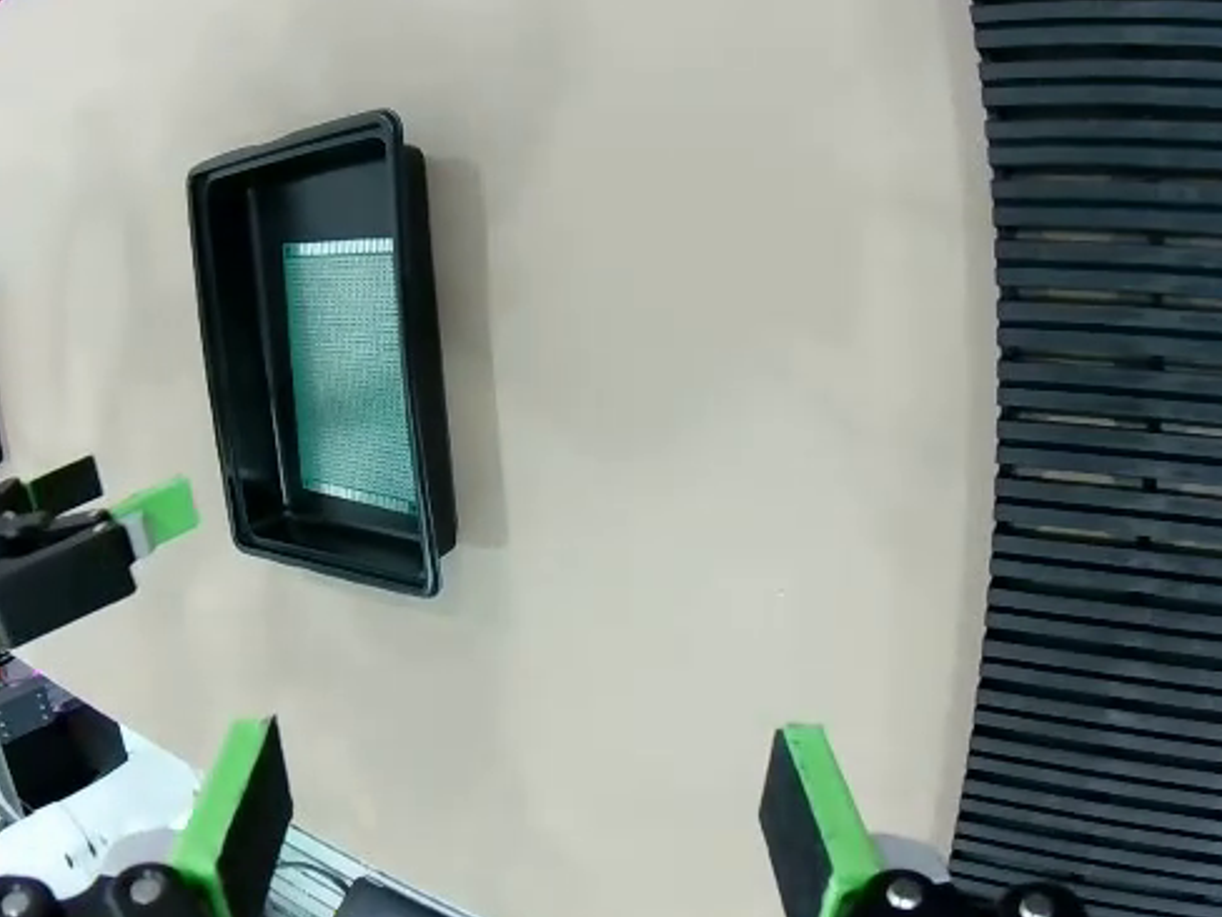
Need to know how long the tray at pixel x=226, y=347 is before moving on. Tell me briefly.
Answer:
The longest measurement of the tray at pixel x=226, y=347 is around 192 mm.
